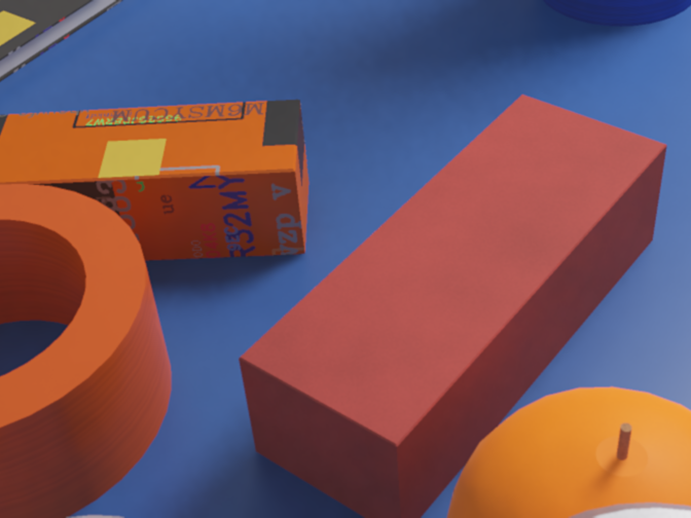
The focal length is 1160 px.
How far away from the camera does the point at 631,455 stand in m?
0.265

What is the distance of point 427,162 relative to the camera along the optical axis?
0.469 meters

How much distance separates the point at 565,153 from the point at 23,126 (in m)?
0.200

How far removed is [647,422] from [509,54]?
28.0cm

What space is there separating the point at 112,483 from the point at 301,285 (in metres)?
0.103

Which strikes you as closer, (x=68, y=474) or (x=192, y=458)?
(x=68, y=474)

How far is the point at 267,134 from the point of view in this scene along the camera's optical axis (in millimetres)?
422

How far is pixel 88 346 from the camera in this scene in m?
0.338

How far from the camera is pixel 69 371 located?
331 millimetres

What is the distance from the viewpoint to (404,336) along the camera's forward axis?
0.338 metres

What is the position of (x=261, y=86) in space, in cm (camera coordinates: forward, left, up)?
(51.7, 3.7, 7.7)

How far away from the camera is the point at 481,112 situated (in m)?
0.491

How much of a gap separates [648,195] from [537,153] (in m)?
0.041

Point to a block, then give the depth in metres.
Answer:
[451, 308], 0.345 metres

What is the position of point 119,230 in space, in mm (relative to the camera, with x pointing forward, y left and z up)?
(376, 73, 9)

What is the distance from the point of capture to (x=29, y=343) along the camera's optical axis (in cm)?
40.8
